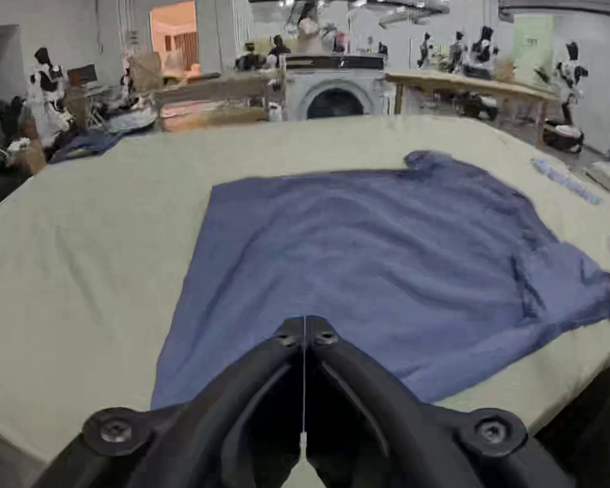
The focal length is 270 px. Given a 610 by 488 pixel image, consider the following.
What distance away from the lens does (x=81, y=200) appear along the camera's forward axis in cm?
50.7

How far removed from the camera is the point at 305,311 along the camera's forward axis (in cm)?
30.3

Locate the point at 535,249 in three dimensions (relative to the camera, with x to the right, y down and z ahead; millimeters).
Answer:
(386, 26, 354)

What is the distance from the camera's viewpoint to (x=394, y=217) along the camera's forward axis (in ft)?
1.423

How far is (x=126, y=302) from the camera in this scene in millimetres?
304

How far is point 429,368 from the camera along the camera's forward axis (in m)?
0.234

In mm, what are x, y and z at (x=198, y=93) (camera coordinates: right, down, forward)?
(-632, -865, 1342)

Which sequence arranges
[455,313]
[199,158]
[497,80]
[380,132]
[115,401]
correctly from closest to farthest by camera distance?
[115,401] → [455,313] → [199,158] → [380,132] → [497,80]

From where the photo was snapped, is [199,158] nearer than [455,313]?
No

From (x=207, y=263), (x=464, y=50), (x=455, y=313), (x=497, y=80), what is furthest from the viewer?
(x=464, y=50)

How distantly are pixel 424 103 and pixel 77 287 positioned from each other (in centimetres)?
532.5

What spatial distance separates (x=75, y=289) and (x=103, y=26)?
6.490 meters

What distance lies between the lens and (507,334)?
0.824ft

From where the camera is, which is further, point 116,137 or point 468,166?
point 116,137

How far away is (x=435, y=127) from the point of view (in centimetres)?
93.0

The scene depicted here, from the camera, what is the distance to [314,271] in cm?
34.7

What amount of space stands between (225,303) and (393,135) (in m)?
0.783

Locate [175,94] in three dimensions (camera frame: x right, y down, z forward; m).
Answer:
(-0.777, -0.863, 1.315)

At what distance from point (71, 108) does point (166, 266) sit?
4.720m

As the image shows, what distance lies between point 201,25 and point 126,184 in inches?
240.54

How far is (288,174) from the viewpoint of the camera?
1.954 ft

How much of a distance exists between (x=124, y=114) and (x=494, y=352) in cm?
426.7

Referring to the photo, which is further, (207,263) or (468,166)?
(468,166)
